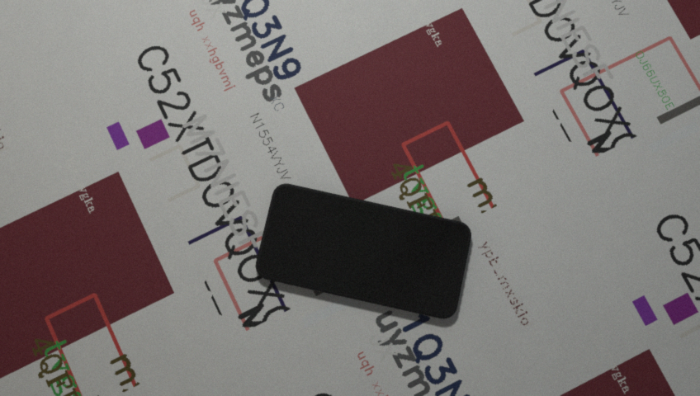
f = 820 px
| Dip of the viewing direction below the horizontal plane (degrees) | 80 |
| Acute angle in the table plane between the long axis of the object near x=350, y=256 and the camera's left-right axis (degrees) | 13 |
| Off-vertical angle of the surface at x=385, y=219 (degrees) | 90 |
